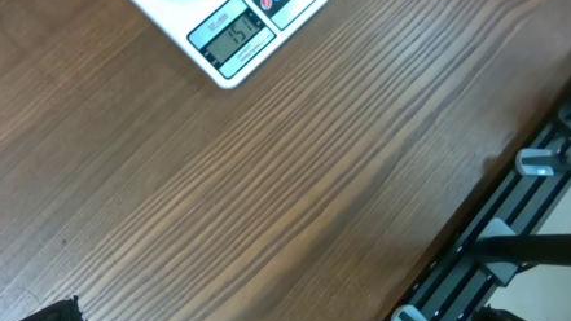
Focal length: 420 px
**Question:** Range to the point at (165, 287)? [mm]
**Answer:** 359 mm

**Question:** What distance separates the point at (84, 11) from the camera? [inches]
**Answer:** 15.6 in

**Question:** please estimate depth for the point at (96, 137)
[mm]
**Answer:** 375 mm

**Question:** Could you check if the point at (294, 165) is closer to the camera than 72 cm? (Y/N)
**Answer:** Y

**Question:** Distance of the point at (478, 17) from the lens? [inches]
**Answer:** 18.1 in

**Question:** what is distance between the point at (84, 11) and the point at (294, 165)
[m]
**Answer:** 0.243 m

